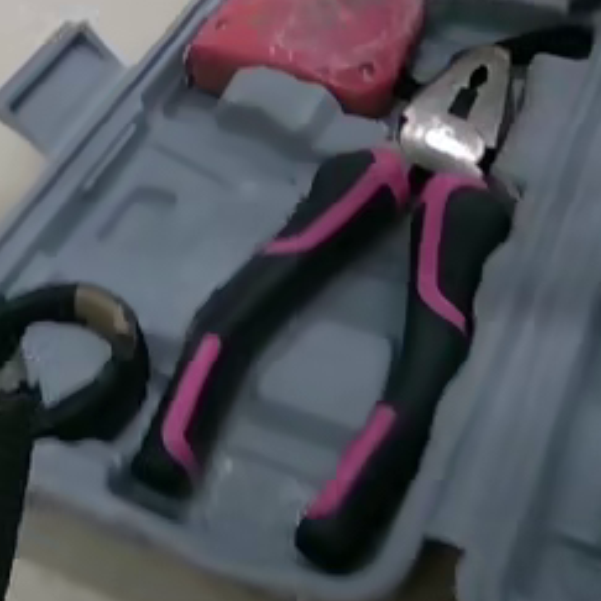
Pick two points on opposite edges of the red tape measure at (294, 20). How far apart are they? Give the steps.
Physical span ≈ 5.9 cm
Endpoints: (215, 9), (416, 39)
Span in the image = sqrt((416 - 215)^2 + (39 - 9)^2) = 203 px
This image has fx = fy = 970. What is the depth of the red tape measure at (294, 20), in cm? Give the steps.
Distance from the camera = focal length * physical span / span in the image = 970 * 5.9 / 203 = 28.2 cm
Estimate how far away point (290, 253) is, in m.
0.220
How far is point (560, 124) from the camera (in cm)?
24.6
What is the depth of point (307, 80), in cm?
26.6
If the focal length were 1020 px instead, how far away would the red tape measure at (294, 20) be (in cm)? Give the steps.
Distance from the camera = focal length * physical span / span in the image = 1020 * 5.9 / 203 = 29.6 cm
